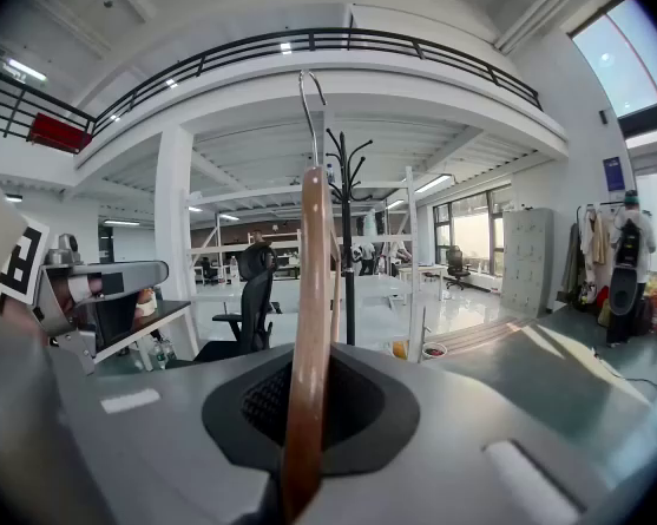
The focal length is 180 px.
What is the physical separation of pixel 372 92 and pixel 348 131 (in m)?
0.993

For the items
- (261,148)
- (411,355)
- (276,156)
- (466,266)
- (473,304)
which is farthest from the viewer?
(466,266)

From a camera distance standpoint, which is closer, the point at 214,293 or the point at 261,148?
the point at 214,293

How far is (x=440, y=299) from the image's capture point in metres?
3.629

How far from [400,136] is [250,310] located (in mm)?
2773

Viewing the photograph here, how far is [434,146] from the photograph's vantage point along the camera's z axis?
2.302 metres

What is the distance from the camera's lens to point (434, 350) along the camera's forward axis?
5.423ft

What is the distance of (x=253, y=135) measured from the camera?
1872mm

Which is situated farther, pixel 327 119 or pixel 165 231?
pixel 327 119

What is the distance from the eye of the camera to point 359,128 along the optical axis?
6.338 feet

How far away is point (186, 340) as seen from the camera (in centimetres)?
111.8

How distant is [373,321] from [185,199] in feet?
6.859

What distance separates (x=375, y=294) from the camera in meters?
1.330

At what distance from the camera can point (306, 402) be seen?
6.9 centimetres

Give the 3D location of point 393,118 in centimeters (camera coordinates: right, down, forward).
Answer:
(79.4, -172.1, 171.9)

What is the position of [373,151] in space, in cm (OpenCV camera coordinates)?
(73.8, -179.3, 256.5)

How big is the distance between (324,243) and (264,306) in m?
1.045

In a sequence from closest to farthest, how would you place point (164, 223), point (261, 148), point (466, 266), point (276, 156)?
1. point (164, 223)
2. point (261, 148)
3. point (276, 156)
4. point (466, 266)

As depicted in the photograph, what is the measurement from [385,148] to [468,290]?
13.013ft

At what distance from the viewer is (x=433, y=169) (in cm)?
283.5

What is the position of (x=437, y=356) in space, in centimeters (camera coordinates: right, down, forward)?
(108.8, 95.1, 153.2)

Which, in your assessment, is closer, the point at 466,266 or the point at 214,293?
the point at 214,293

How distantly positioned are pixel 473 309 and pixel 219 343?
3915mm
